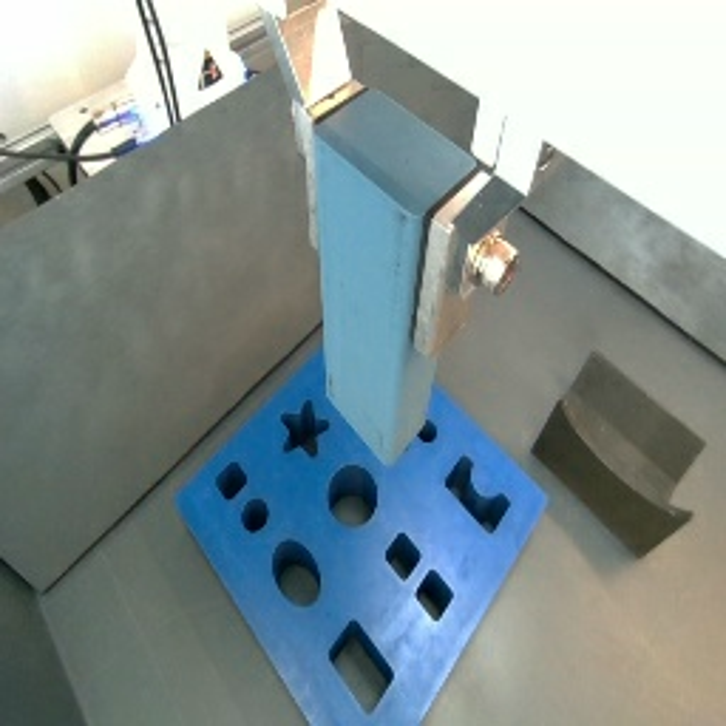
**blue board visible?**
yes

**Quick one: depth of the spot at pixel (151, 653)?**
14.4in

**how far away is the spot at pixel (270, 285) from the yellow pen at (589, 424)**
not in the image

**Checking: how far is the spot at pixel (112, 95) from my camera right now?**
28.5in

